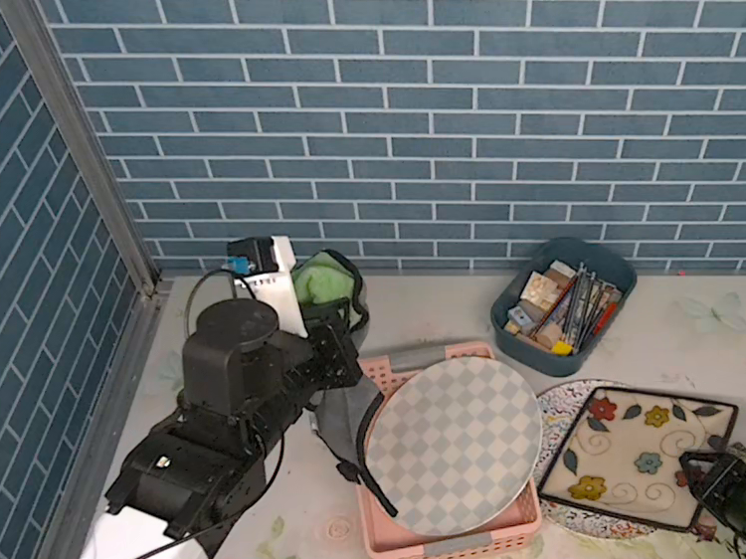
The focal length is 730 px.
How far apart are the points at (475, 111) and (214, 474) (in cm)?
69.8
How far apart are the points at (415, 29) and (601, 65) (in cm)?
25.2
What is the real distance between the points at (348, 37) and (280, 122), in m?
0.17
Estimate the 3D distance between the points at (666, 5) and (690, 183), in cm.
29.7
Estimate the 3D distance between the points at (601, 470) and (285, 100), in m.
0.67
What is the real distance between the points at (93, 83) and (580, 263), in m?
0.76
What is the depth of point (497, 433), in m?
0.95
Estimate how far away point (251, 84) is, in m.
1.00
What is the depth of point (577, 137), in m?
1.06
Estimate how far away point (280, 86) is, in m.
1.01
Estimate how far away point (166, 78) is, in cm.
99.4
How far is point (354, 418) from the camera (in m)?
0.68
